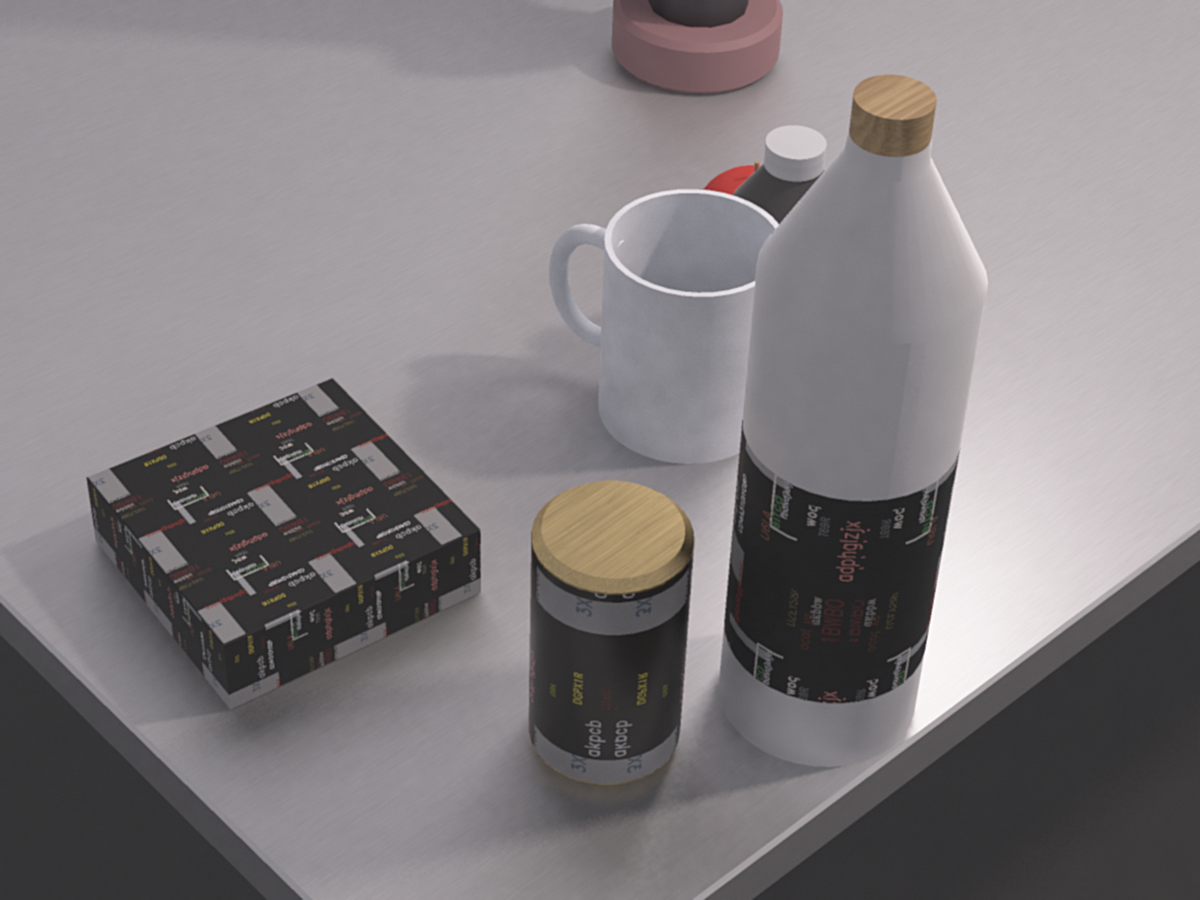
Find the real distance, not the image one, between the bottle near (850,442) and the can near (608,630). 5.0 inches
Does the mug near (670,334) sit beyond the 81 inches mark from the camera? no
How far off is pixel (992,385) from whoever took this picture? 47.8 inches
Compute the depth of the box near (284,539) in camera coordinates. 41.4 inches
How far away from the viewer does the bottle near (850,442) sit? 35.2 inches
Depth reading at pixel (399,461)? 43.1 inches
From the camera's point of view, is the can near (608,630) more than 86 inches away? no
